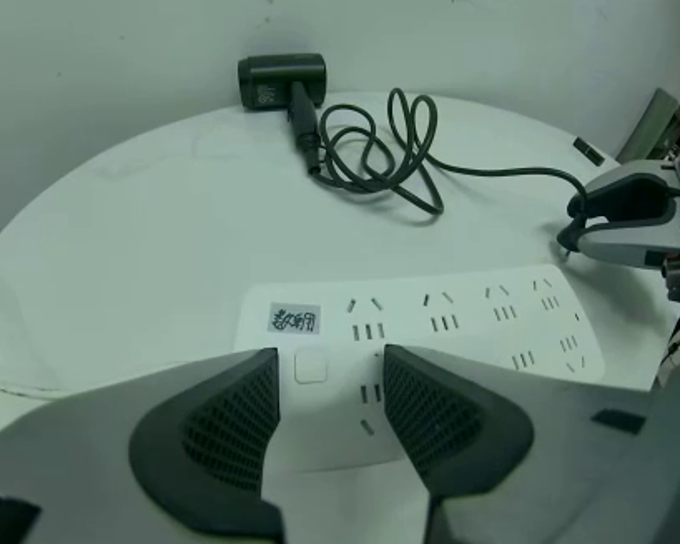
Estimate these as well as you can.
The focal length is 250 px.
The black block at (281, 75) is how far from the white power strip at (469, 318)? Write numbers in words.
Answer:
thirty-two centimetres
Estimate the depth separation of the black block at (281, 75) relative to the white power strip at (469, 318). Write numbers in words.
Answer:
twelve centimetres
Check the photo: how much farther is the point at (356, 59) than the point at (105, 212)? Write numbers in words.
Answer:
twelve centimetres
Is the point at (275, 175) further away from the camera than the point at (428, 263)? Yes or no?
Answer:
yes
